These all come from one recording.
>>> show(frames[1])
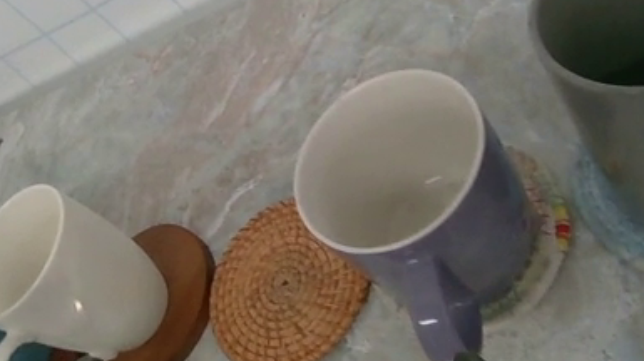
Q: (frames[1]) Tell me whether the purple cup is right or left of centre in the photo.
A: Right
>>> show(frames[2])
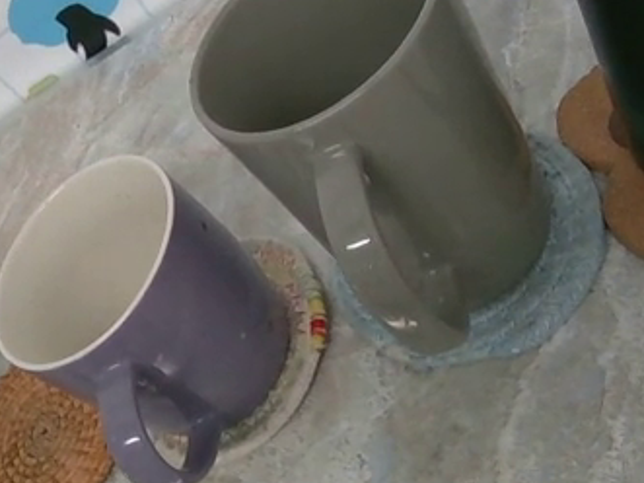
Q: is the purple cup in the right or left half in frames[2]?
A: Left
